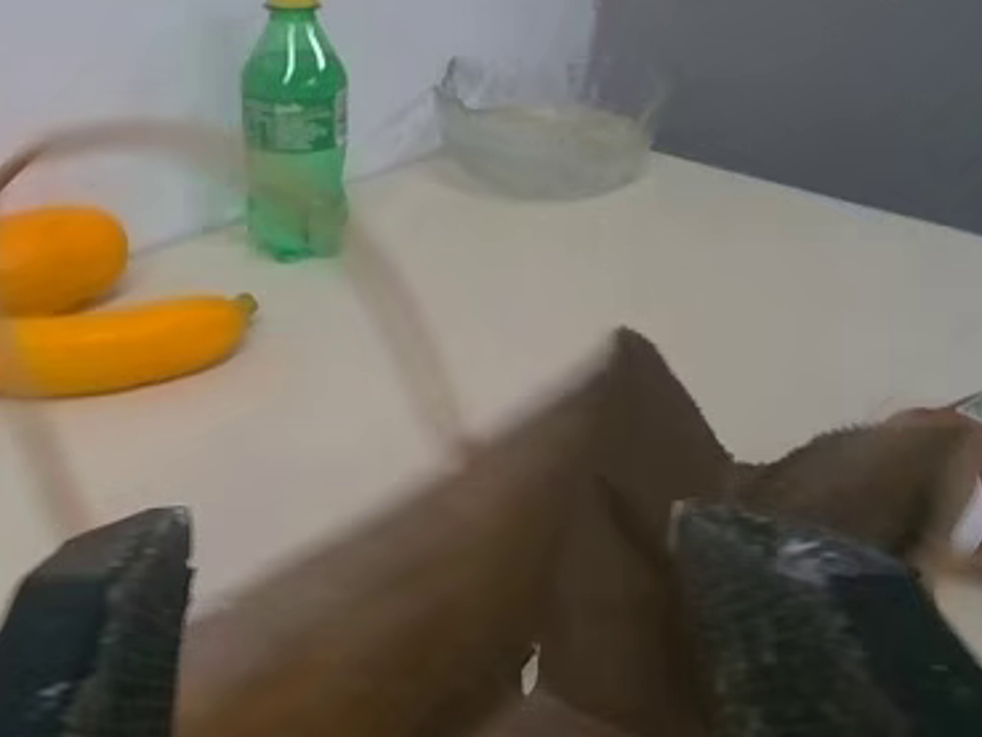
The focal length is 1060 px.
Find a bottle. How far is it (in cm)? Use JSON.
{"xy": [294, 73], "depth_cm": 59.0}
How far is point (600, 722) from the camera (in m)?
0.323
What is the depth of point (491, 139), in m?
0.735
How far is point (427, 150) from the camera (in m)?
0.820
